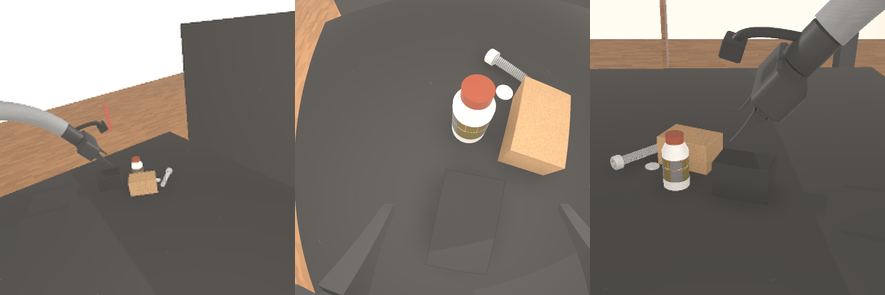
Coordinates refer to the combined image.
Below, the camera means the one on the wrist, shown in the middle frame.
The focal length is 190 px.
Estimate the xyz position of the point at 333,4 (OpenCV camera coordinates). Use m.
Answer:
(-1.388, -1.713, 1.532)

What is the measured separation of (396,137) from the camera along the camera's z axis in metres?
0.240

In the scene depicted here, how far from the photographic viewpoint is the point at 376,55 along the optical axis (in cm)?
28.2

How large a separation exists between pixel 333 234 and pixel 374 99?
20.0 centimetres

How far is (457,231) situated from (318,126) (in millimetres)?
254

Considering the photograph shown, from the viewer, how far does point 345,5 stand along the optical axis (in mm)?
403

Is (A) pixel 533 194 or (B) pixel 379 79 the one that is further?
(B) pixel 379 79

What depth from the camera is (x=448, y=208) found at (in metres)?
0.157

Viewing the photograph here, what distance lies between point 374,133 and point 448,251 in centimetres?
17.5

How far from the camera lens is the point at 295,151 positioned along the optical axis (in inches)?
9.52

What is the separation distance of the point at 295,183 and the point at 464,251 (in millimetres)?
264

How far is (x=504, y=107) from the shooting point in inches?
9.67

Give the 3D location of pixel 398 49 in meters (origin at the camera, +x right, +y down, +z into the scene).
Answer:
(-0.079, -0.167, 0.284)

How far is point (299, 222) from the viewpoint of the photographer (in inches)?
8.32

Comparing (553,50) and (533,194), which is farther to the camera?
(553,50)

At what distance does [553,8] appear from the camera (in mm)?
324

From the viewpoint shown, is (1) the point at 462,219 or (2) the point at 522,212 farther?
(2) the point at 522,212

